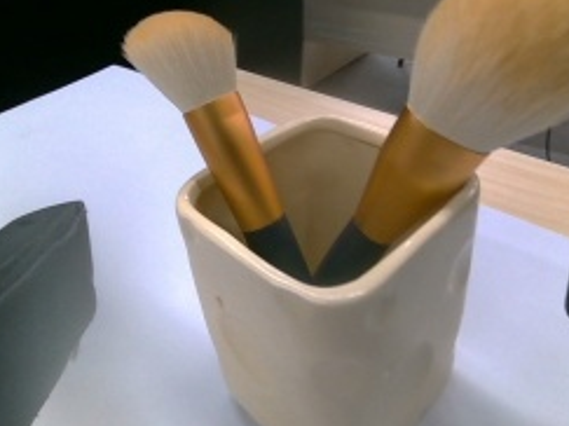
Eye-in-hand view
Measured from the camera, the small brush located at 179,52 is 0.156m away.
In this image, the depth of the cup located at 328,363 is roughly 0.145m.
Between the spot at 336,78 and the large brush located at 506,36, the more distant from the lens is the spot at 336,78.
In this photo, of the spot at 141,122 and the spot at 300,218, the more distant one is the spot at 141,122.
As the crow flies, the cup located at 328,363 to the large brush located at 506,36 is 0.098m.
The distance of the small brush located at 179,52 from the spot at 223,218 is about 0.063m.
